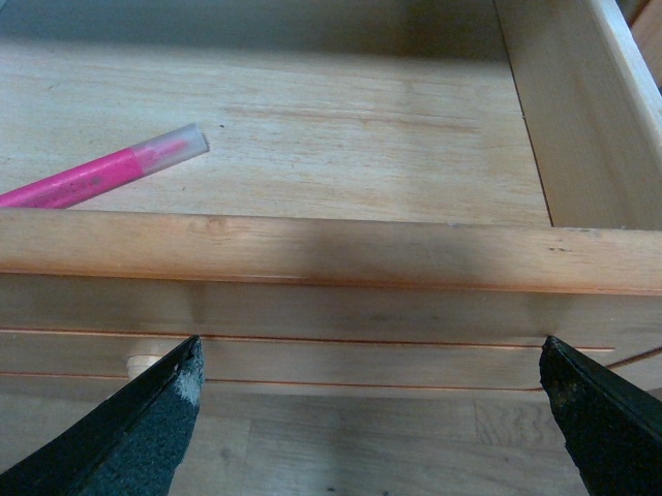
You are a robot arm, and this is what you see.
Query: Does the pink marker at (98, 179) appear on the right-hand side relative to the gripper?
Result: no
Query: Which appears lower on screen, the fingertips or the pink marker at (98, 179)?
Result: The fingertips are lower in the picture.
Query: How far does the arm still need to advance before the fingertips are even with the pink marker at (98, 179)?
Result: Looks like 0.118 meters.
